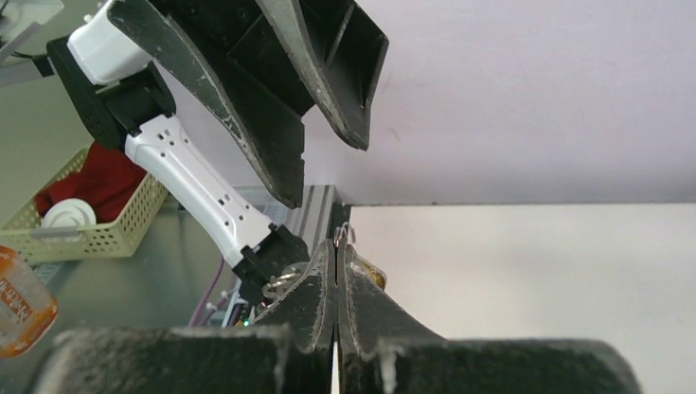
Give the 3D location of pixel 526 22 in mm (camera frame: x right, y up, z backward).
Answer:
(264, 259, -612)

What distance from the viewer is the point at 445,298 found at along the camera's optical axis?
0.590 metres

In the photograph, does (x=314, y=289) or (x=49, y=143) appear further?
(x=49, y=143)

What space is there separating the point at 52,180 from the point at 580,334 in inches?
36.81

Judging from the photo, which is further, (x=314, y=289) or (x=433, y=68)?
(x=433, y=68)

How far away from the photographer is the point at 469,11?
2.003 ft

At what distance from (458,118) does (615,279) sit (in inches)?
13.57

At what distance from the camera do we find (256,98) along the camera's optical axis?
0.193 metres

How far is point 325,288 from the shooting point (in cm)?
9.8

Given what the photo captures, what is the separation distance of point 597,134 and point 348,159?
1.435ft

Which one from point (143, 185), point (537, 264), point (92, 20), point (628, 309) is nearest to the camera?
point (92, 20)

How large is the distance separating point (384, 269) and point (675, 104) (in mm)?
542

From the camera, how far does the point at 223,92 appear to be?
6.73 inches

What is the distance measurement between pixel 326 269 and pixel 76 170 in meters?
0.925

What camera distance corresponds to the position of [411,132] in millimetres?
741

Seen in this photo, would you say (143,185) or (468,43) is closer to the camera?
(468,43)

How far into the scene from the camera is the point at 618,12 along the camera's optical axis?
23.39 inches

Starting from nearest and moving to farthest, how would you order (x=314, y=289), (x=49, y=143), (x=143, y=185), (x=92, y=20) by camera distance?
(x=314, y=289), (x=92, y=20), (x=143, y=185), (x=49, y=143)

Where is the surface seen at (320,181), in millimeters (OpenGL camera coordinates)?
(-56, 31, -828)

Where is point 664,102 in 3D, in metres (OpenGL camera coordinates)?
(0.512, 0.152, -0.668)

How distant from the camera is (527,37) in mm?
625

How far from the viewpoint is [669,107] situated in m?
0.671

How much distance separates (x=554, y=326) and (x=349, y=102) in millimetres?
517
